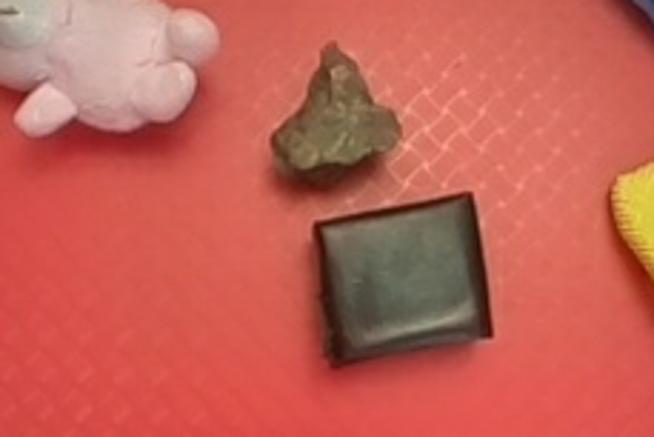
Width across the black block near column 406, row 278, please. I need it in centimeters. Roughly is fine.

roughly 5 centimeters

Distance between the black block near column 406, row 278 and the brown rock near column 335, row 115 please
I need it in centimeters. Roughly is fine.

The distance is about 5 centimeters.

For this image, determine the depth of the brown rock near column 335, row 115. I need it in centimeters. Roughly is fine.

The depth is 27 centimeters.

